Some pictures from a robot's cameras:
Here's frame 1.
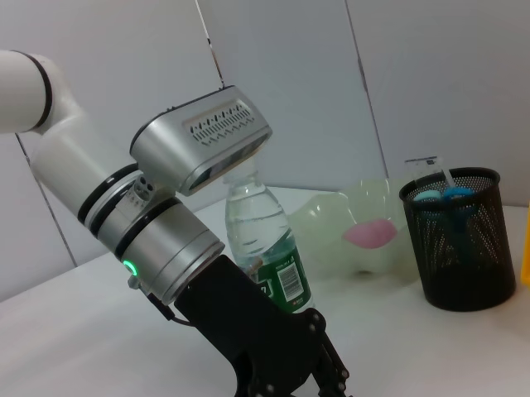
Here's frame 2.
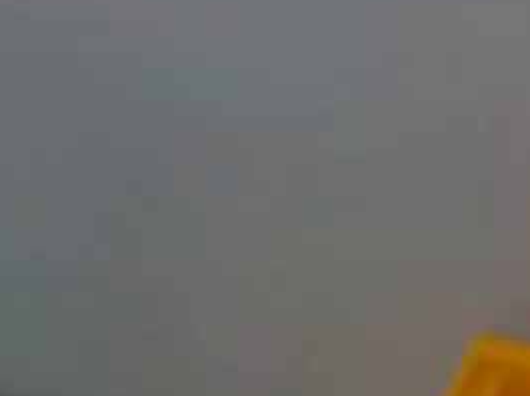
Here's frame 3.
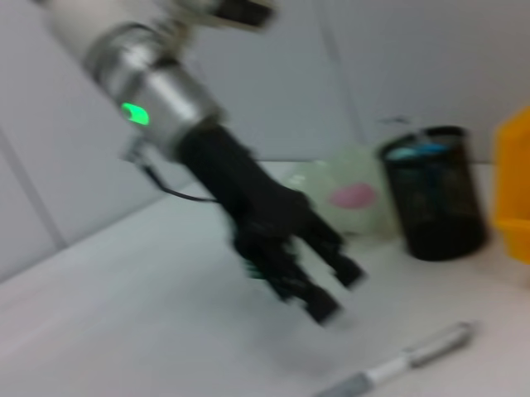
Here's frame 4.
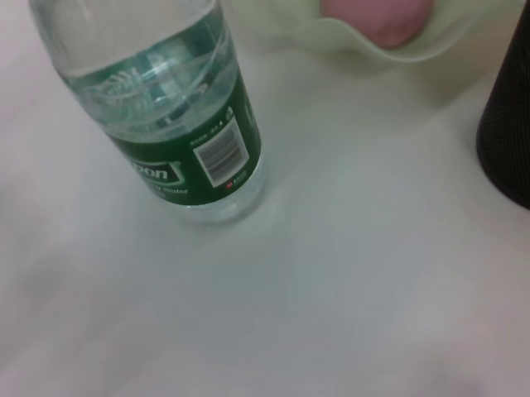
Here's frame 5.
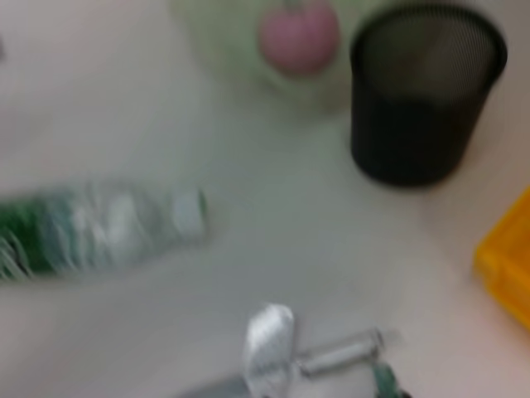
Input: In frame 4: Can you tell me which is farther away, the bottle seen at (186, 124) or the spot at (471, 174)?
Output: the spot at (471, 174)
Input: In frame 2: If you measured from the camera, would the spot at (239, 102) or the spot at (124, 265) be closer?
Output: the spot at (239, 102)
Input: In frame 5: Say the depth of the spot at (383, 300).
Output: approx. 31.7 centimeters
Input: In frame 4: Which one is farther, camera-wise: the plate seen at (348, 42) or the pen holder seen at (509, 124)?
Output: the plate
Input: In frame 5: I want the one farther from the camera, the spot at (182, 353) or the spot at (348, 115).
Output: the spot at (348, 115)
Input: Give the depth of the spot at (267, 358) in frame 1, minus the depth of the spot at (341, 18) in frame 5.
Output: -12.8 centimeters
